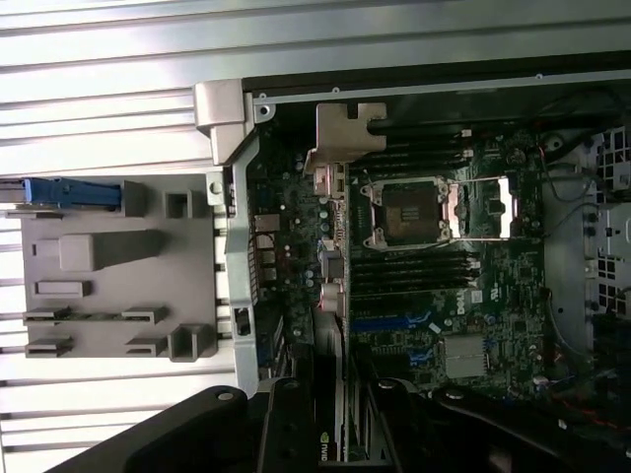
point x=81, y=304 z-depth (centimeters):
43.9
camera-to-point x=601, y=234 distance (centimeters):
34.1
depth at point x=212, y=227 (centimeters):
43.4
point x=52, y=381 depth estimate (centimeters):
45.4
3D dist point x=212, y=227 to point x=101, y=331 (centimeters):
17.7
